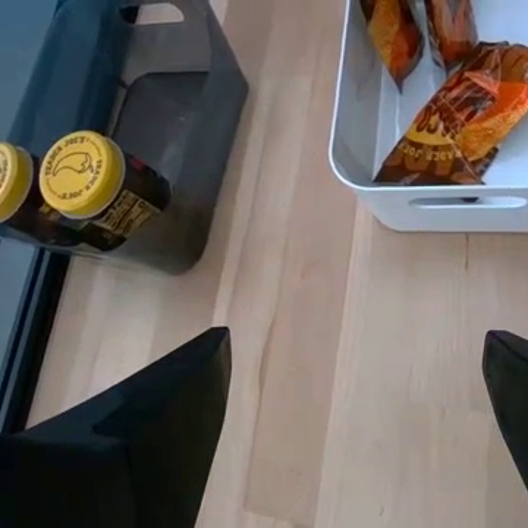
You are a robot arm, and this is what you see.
Looking at the image, the orange-brown sachet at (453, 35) is positioned relative to the yellow lid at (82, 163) in this vertical direction: up.
Carrying the yellow lid to the orange-brown sachet means a horizontal move to the right in the frame.
